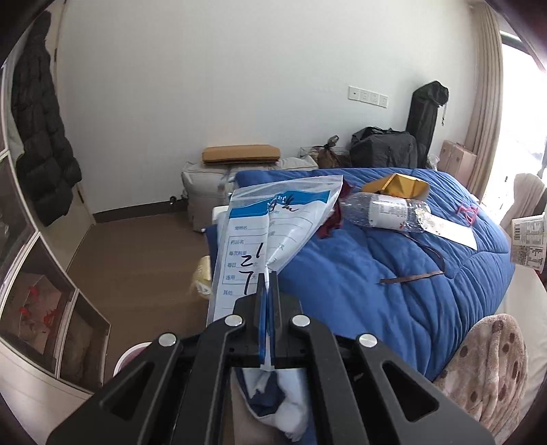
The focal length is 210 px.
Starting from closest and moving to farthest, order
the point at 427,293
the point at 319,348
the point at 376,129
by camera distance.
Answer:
the point at 319,348
the point at 427,293
the point at 376,129

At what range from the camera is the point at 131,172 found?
3.648 feet

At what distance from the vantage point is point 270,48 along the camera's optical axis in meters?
0.837

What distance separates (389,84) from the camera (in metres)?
1.021

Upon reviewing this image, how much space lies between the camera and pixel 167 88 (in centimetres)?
86.0

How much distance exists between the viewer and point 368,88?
3.426ft

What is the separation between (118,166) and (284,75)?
1.169 m

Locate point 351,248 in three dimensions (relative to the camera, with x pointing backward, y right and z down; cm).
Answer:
(-28.1, 11.4, 2.7)

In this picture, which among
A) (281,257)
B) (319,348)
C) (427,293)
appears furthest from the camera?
(427,293)

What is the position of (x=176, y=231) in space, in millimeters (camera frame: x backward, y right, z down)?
(-1226, -588, 14)

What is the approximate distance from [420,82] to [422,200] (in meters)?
1.500

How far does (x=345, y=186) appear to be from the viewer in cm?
36.7

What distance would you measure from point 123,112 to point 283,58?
97.1cm

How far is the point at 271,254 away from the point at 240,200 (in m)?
0.063

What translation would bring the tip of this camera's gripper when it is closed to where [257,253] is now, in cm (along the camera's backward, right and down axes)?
(-0.2, -0.8, -2.0)

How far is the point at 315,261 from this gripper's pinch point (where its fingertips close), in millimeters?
122

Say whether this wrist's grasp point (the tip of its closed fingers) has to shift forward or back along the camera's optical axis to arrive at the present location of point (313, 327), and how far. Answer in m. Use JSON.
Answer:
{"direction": "back", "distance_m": 0.058}

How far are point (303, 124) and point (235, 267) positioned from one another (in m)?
1.244

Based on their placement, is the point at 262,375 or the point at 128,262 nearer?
the point at 262,375

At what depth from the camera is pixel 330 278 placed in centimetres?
22.0

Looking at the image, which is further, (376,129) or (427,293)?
(376,129)

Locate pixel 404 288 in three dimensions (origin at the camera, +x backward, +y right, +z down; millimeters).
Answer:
(-246, 189, 83)

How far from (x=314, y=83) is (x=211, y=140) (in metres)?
0.705

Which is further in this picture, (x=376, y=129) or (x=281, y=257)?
(x=376, y=129)

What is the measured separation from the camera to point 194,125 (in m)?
1.044

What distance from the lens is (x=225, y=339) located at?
2.64 inches

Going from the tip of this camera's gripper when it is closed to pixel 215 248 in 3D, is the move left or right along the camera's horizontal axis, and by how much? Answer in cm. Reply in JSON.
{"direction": "left", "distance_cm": 11.6}
